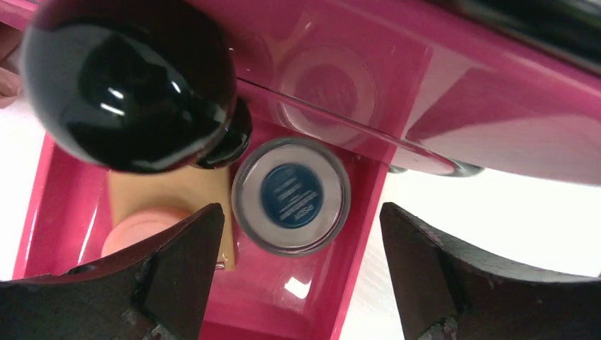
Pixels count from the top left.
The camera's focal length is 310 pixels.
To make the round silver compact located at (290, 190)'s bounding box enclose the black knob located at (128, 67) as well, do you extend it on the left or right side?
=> left
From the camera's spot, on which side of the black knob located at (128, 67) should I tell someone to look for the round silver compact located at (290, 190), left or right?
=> right
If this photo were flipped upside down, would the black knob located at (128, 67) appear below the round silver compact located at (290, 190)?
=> yes
